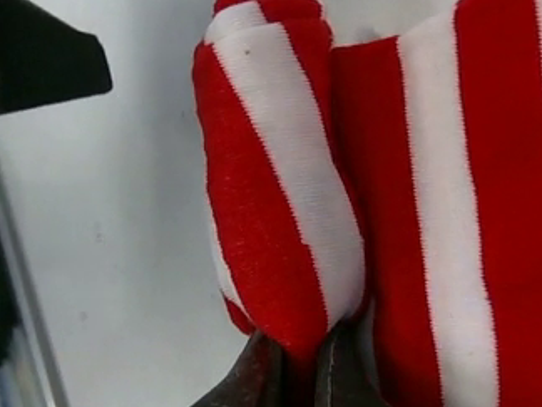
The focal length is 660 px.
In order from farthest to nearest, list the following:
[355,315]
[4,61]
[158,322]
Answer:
[158,322], [4,61], [355,315]

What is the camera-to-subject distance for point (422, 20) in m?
0.135

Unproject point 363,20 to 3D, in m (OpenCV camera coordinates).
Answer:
(0.021, -0.041, 0.149)

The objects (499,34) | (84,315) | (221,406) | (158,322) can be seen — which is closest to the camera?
(221,406)

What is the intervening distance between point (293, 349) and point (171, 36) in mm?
138

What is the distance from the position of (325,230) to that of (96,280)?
7.00 inches

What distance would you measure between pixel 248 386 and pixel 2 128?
13.53 inches

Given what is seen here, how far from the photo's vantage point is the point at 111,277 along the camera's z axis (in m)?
0.268

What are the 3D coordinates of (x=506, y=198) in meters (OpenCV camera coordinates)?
(0.040, -0.001, 0.109)

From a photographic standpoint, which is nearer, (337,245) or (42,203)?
(337,245)

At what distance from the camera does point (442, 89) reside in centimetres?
12.2

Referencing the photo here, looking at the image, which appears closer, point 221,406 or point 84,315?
point 221,406

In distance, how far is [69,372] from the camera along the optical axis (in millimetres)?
309

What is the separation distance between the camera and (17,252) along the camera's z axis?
374 mm

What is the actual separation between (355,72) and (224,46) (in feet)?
0.093

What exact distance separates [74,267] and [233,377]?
21.5 centimetres

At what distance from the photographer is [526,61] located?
0.108m

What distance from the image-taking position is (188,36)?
0.216 meters

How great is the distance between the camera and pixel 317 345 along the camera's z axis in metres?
0.122

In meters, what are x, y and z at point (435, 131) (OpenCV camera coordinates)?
(0.031, -0.013, 0.123)

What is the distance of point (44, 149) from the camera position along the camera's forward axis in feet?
1.104

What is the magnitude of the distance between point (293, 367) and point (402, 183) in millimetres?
42
